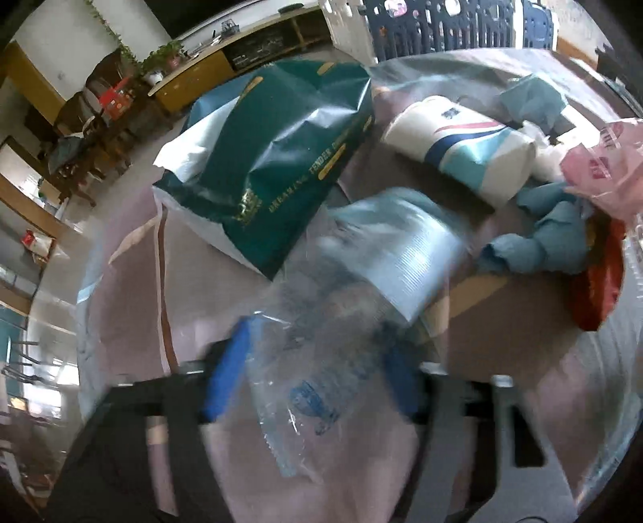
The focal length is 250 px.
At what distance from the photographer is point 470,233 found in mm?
127

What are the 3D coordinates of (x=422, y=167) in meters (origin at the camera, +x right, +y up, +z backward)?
(0.079, 0.065, -0.155)

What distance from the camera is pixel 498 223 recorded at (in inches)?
4.85

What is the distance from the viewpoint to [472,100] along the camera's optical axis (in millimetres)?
170

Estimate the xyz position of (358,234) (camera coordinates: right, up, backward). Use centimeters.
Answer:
(2.0, 1.0, -10.4)

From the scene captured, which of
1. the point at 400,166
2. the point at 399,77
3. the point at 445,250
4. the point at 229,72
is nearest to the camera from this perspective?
the point at 445,250

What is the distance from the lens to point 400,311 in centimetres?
9.1

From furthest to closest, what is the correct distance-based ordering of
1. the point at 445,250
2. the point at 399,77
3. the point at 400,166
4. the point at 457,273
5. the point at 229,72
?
1. the point at 229,72
2. the point at 399,77
3. the point at 400,166
4. the point at 457,273
5. the point at 445,250

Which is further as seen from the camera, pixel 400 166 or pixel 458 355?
pixel 400 166

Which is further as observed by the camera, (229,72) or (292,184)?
(229,72)

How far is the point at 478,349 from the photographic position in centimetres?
10.1

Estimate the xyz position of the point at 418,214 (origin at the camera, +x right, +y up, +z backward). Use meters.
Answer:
(0.046, 0.019, -0.099)

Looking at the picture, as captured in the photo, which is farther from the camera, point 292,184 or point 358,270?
point 292,184

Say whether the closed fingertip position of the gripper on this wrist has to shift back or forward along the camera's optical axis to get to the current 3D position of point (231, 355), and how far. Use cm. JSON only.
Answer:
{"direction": "back", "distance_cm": 4.5}

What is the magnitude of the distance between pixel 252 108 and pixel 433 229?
0.383ft

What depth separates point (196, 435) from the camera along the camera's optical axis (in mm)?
45

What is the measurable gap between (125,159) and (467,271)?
97.71 inches

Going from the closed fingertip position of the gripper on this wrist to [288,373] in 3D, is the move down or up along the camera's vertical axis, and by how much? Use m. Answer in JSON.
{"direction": "down", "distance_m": 0.025}

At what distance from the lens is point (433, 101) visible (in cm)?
13.5

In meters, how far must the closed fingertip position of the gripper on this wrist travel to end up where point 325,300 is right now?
0.028

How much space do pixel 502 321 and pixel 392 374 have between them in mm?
76

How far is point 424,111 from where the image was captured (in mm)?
129

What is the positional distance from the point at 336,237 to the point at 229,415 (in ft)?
0.407

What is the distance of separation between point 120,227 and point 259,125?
0.263 metres

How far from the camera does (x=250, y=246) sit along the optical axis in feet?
0.411

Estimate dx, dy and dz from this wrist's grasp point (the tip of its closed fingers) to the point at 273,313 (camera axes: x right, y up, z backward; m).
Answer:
(-0.022, 0.003, -0.010)
